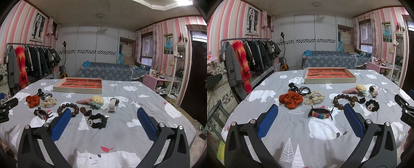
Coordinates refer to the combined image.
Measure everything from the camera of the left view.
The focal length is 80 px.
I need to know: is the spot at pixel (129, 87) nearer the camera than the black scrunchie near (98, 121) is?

no

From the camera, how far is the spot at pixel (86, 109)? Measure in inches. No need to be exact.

about 13 in

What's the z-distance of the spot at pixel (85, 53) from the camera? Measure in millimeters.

about 3491 mm

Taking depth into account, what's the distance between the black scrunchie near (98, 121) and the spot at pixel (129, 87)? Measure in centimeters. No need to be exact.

about 42 cm

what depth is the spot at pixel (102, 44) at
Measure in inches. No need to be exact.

about 136 in

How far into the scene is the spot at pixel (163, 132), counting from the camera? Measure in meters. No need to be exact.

about 0.05 m

